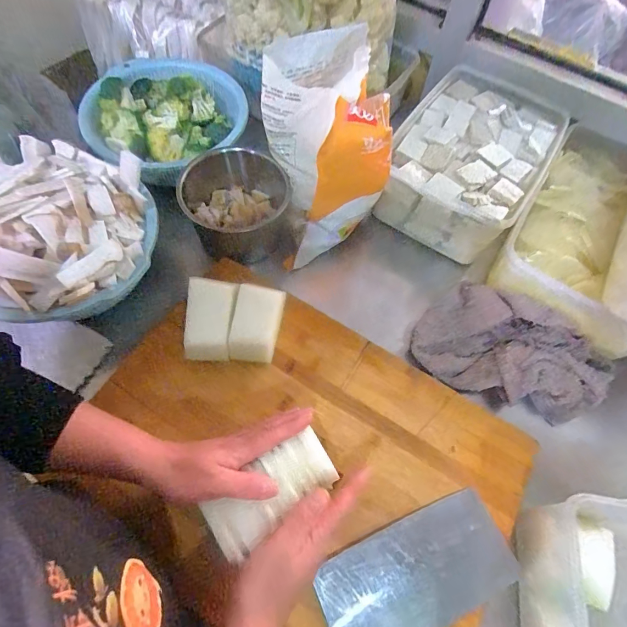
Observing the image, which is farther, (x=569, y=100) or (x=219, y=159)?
(x=569, y=100)

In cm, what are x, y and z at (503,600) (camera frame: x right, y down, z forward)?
(19.2, 29.0, 39.5)

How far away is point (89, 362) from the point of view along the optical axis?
0.453 meters

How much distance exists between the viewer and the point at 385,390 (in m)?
0.448

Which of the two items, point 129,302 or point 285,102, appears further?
point 129,302

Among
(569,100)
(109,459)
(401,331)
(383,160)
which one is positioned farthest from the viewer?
(569,100)

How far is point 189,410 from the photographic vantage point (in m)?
0.426

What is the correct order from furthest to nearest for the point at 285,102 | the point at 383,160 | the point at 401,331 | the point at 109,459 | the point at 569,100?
the point at 569,100 > the point at 401,331 > the point at 383,160 > the point at 285,102 > the point at 109,459

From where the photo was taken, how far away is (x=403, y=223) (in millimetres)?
552

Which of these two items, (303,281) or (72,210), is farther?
(303,281)

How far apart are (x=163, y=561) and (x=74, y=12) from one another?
90.6 cm

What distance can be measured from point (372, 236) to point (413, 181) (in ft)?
0.412

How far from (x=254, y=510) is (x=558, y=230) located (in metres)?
0.496

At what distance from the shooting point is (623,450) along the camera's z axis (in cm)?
51.5

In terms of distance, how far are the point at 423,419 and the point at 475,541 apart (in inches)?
4.81

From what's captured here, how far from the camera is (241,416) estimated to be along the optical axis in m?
0.426

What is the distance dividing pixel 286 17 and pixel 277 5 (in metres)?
0.019

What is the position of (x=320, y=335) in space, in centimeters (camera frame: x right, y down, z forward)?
(0.9, 2.7, 47.2)

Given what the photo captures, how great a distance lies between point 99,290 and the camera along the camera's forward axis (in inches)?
15.99

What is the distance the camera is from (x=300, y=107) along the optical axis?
40.1cm

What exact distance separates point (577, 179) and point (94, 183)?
643 millimetres

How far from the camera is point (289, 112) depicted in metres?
0.407

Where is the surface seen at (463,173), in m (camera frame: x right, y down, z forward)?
(0.198, -0.185, 0.518)
